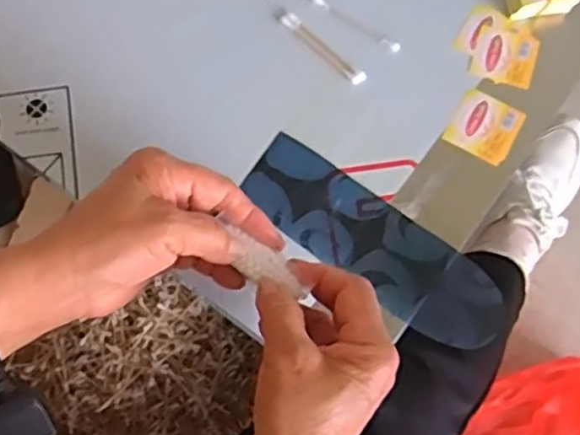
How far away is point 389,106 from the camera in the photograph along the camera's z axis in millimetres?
477

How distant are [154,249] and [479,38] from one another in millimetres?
303

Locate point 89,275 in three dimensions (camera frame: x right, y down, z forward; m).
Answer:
(-0.096, 0.028, 0.313)

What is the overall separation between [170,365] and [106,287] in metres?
0.503

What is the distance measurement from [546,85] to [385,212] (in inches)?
6.09

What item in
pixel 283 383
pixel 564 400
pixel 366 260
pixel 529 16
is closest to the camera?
pixel 283 383

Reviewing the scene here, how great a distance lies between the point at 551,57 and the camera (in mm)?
499

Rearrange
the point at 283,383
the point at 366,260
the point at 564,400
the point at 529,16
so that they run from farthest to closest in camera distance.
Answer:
the point at 564,400 > the point at 529,16 > the point at 366,260 > the point at 283,383

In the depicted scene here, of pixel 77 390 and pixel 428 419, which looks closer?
pixel 428 419

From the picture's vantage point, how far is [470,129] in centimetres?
47.4

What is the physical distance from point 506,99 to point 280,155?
165 millimetres

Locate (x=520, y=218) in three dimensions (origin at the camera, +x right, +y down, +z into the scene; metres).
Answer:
(0.273, 0.003, 0.803)

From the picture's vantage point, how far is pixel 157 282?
32.57 inches

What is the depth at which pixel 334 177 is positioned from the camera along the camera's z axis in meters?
0.463

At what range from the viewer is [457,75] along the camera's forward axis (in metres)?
0.485

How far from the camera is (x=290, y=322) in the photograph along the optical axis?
1.086 feet

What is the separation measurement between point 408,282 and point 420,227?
40 millimetres

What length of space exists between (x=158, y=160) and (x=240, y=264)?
2.91 inches

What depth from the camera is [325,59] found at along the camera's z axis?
0.485 m

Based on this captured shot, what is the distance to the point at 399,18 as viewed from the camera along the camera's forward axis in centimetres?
49.5

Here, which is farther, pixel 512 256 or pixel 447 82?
pixel 512 256

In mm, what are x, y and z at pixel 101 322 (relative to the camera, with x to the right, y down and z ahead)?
(-240, 134, 827)
